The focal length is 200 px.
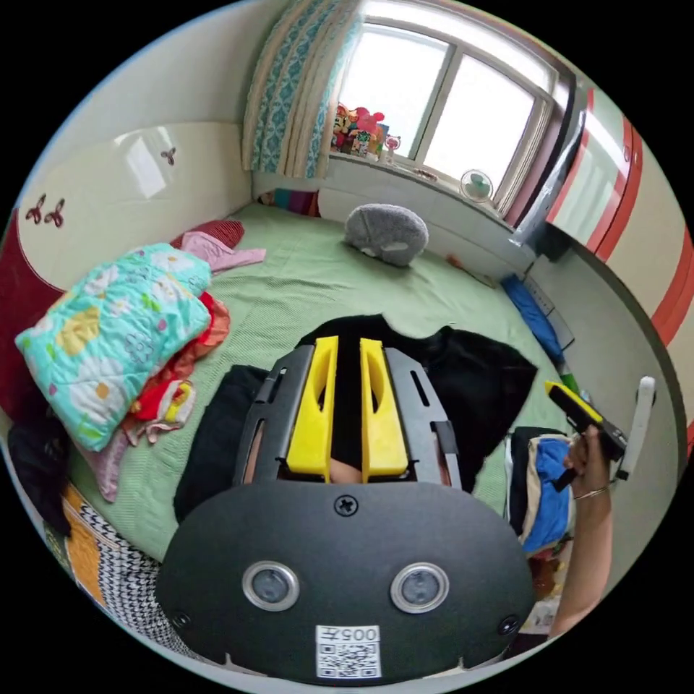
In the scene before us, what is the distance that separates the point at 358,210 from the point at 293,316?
0.57m

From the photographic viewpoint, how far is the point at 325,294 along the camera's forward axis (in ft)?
2.01

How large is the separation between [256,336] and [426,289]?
0.70 metres

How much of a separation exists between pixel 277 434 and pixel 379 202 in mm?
1233

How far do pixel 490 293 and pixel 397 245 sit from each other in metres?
0.68

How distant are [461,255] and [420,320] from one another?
0.82 m

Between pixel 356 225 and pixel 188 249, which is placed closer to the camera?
pixel 188 249

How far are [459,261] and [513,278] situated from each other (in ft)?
1.51

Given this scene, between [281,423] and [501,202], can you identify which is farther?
[501,202]

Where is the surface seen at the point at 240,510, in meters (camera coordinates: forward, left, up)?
(0.041, 0.031, -0.046)

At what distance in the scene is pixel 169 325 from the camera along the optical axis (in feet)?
0.94

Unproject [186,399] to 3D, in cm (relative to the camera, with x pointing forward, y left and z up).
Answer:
(31.1, 31.5, -9.8)

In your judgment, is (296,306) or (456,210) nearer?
(296,306)

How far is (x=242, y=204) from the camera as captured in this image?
2.880 ft

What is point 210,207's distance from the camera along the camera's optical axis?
63.8 centimetres

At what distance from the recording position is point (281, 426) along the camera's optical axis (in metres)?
0.07

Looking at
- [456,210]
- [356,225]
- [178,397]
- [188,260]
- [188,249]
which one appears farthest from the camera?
[456,210]

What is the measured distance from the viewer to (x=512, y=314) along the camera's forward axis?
93.3 centimetres

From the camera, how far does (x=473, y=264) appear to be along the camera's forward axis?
1.13m

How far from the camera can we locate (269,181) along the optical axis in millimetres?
867

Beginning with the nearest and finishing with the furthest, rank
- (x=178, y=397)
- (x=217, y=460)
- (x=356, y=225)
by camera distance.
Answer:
1. (x=217, y=460)
2. (x=178, y=397)
3. (x=356, y=225)

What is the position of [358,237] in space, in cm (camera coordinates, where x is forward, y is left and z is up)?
(81.9, -4.0, 49.3)

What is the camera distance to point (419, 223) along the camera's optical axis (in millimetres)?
707
